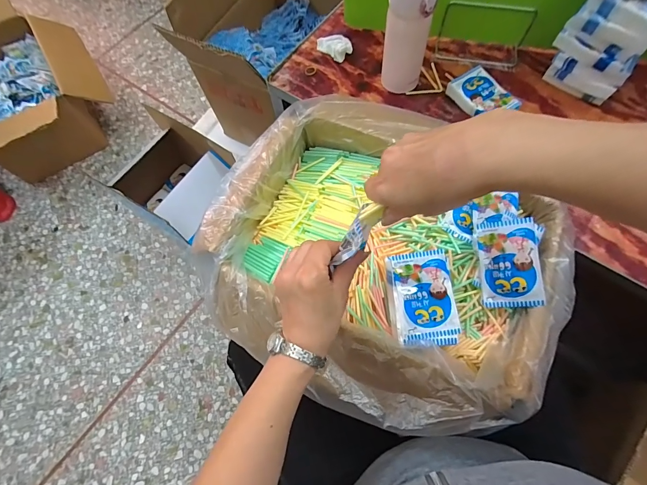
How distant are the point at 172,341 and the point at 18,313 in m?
0.564

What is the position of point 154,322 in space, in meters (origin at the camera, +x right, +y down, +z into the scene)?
(-0.565, 0.269, 1.135)

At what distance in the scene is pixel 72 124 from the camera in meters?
1.282

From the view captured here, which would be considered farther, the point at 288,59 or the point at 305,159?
the point at 288,59

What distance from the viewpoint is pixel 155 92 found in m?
1.529

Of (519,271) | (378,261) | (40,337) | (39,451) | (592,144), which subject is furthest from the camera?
(40,337)

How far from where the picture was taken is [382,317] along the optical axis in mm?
439

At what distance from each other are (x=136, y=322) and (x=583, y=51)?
1.328m

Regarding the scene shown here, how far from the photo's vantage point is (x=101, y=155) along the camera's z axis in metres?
1.399

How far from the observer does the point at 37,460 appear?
1.001m

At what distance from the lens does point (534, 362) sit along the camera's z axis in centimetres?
36.7

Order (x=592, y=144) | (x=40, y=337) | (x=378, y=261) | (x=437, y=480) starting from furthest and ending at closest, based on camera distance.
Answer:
(x=40, y=337), (x=378, y=261), (x=437, y=480), (x=592, y=144)

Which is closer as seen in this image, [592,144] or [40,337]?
[592,144]

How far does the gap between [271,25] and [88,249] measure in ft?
3.299

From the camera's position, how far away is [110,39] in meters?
1.686

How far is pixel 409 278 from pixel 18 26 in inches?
74.20

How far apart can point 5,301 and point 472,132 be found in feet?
5.171

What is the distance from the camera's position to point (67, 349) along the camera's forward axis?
1113 millimetres

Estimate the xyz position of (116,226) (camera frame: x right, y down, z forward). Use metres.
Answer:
(-0.779, -0.059, 1.278)

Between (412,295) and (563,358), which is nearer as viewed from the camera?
(412,295)

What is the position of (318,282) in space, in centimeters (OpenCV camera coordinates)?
(-0.5, 3.7, 30.7)

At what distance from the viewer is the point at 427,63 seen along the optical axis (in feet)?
2.114

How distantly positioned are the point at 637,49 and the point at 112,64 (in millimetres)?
1920
